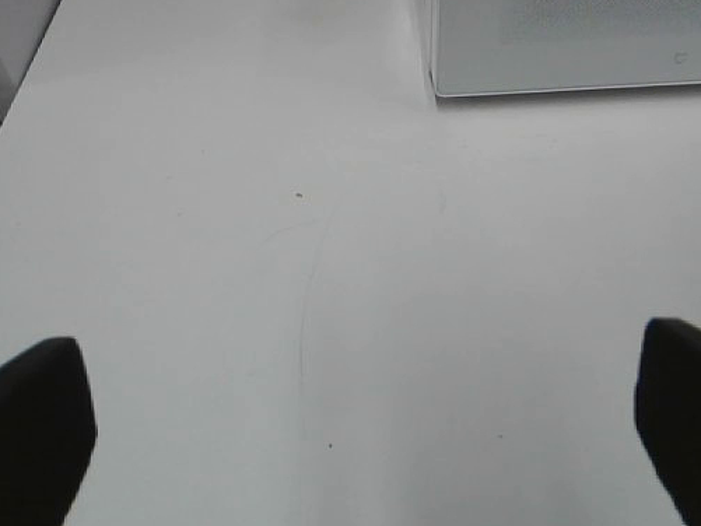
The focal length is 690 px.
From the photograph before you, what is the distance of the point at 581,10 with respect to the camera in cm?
45.0

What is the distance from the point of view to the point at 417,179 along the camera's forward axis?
48.5cm

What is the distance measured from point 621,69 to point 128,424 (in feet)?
1.33

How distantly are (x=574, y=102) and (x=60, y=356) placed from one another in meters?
0.48

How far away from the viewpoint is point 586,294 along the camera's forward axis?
0.42 m

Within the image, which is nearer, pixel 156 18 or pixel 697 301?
pixel 697 301

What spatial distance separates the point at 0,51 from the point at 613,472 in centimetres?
54.1

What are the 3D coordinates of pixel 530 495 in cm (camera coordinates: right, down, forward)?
(8.9, 11.4, 34.8)

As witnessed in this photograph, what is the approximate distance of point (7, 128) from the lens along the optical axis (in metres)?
0.56

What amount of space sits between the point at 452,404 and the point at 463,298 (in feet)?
0.23

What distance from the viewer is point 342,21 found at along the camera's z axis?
2.002 ft

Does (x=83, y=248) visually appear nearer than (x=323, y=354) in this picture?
No

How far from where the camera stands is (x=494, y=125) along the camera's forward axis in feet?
1.68

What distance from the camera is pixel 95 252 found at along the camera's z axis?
1.533 ft

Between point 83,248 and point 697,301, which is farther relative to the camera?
point 83,248

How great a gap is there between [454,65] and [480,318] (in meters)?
0.19

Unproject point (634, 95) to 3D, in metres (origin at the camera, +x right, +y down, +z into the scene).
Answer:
(0.216, -0.127, 0.518)

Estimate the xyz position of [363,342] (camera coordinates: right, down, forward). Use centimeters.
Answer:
(0.7, 4.6, 40.9)

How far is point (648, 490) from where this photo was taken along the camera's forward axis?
1.134ft

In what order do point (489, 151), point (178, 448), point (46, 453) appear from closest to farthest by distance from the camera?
1. point (46, 453)
2. point (178, 448)
3. point (489, 151)

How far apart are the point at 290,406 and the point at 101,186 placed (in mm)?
232

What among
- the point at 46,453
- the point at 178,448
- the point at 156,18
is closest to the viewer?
the point at 46,453

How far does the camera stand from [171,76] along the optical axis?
58.1 cm
